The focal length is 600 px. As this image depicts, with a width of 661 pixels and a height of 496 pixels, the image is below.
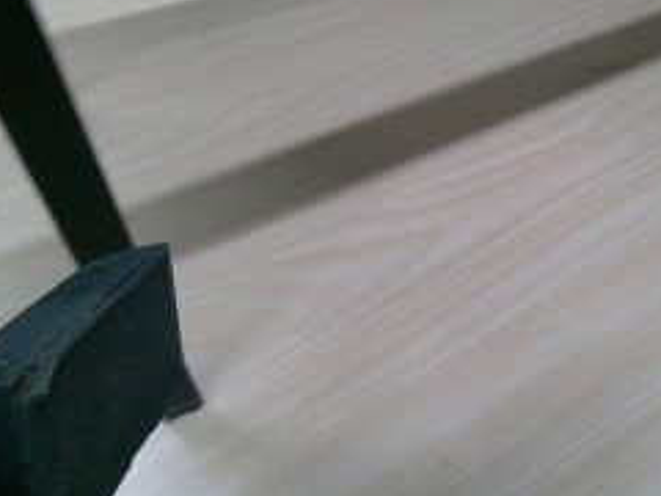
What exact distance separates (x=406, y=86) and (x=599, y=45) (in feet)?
0.425

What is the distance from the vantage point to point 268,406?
187 millimetres

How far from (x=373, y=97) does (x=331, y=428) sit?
7.29 inches

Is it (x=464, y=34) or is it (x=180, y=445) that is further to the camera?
(x=464, y=34)

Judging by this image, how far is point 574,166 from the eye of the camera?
0.863 feet

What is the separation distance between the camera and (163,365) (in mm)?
96

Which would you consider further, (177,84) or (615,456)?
(177,84)

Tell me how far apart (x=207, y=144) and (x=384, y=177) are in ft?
0.278

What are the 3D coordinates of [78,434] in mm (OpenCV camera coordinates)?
(-30, 22, 74)

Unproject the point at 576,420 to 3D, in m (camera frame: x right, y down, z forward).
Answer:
(0.076, 0.053, 0.176)

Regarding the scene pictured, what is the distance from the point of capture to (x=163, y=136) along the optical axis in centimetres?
29.0

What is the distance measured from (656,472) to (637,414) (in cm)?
1.8

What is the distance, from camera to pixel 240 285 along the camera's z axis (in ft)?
0.730

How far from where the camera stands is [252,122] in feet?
0.969

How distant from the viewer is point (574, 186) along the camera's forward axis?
0.254 m

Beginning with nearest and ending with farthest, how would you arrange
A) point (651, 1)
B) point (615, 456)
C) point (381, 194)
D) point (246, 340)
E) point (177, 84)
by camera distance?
1. point (615, 456)
2. point (246, 340)
3. point (381, 194)
4. point (177, 84)
5. point (651, 1)

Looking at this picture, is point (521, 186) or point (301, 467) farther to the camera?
point (521, 186)

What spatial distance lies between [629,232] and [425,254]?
8.5cm

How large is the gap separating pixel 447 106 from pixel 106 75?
0.182 m

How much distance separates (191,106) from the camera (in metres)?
0.307

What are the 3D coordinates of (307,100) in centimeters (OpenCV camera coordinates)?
(-1.1, -7.5, 30.9)

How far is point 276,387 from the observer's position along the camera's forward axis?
19.2 centimetres

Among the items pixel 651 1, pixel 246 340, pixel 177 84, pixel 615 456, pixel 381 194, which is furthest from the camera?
pixel 651 1
